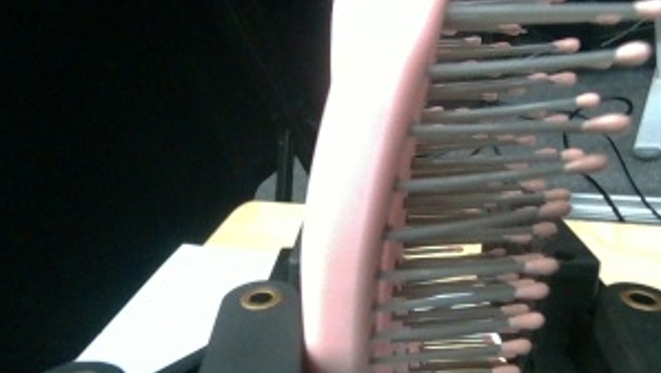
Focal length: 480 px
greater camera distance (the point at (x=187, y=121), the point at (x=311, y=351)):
the point at (x=187, y=121)
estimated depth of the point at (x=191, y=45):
1.33 m
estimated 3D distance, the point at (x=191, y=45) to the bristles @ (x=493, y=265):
1.38 m
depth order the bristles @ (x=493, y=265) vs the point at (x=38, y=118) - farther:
the point at (x=38, y=118)
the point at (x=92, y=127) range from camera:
1.14 m
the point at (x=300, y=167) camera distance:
1.61 m
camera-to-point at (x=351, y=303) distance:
0.06 m
